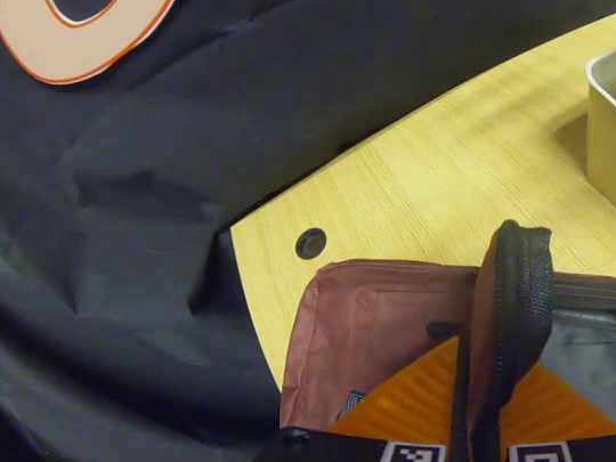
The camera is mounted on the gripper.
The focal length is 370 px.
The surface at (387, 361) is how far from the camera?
Approx. 317 mm.
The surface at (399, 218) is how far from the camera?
Approx. 505 mm.
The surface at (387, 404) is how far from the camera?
Approx. 99 mm.
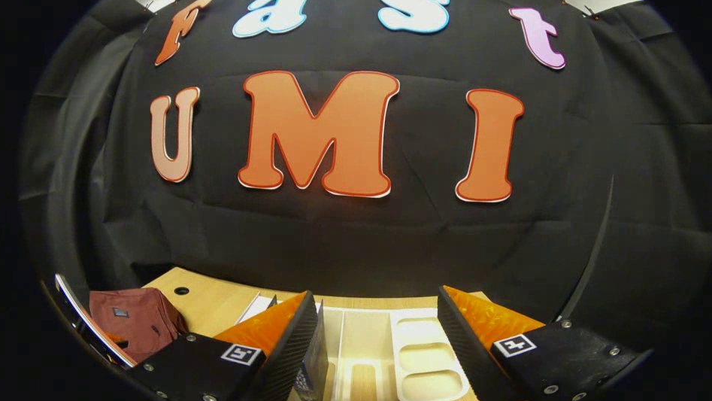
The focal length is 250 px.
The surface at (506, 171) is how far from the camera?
Approx. 487 mm.
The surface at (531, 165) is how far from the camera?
Approx. 483 mm.
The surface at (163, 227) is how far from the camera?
Approx. 614 mm.
